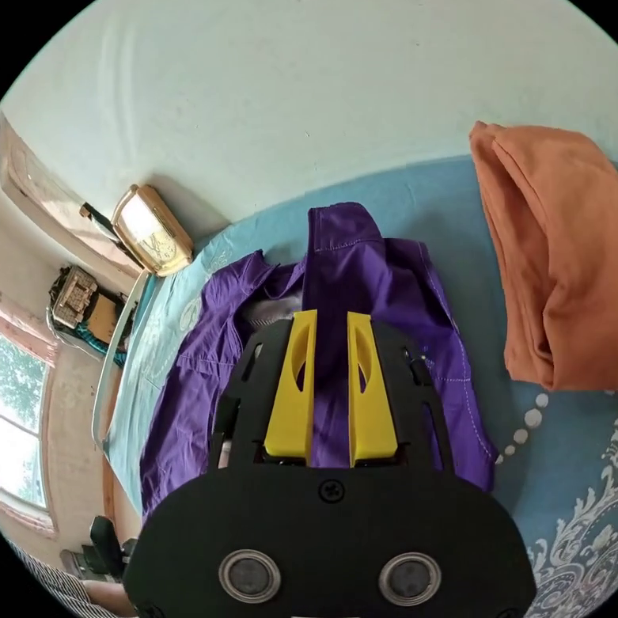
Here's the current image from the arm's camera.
point x=178, y=207 vs point x=441, y=333 closest: point x=441, y=333
lens-to-point x=480, y=302 distance: 232 millimeters
sensor-to-point x=186, y=348 distance: 526 millimeters
point x=506, y=309 depth: 209 millimeters
